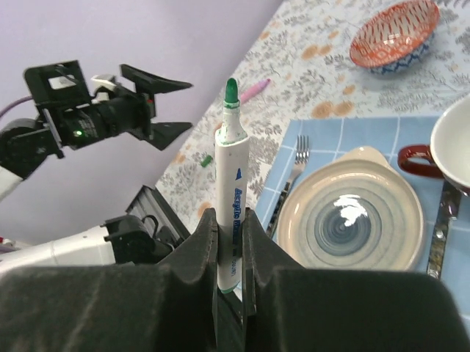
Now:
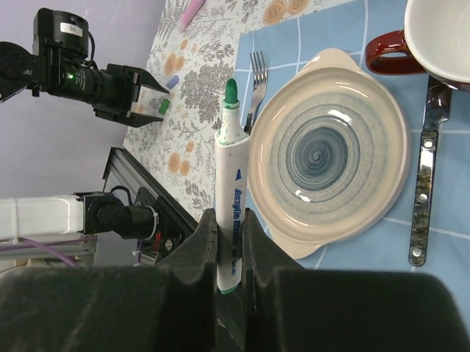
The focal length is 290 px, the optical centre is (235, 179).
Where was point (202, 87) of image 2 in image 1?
hidden
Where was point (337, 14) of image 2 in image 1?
[375, 123]
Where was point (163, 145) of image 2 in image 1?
[196, 193]
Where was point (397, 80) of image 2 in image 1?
[419, 181]
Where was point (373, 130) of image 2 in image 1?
[395, 215]
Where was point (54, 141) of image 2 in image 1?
[99, 166]
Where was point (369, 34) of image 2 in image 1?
[399, 143]
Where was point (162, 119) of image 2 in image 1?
[201, 171]
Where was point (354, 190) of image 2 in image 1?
[372, 261]
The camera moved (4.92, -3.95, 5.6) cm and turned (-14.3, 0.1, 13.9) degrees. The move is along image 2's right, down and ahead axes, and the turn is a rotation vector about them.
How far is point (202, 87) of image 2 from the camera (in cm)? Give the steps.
Match in image 1: hidden, so can't triangulate
Depth by eye: about 50.7 cm
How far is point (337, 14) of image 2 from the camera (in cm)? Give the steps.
Match in image 1: (375, 123)
Lens distortion: small
Without the rotation = (375, 123) rotated by (14.3, -0.1, -13.9) degrees = (360, 6)
Shift in x = 360 - 337 = 23 px
Pixels from centre = 360 - 235 = 125 px
Depth = (focal length * move right - pixels from centre * move ahead) / shift = (290 * 4.92 - 125 * 5.6) / 23 = (1426.8 - 700) / 23 = 726.8 / 23 = 31.6 cm
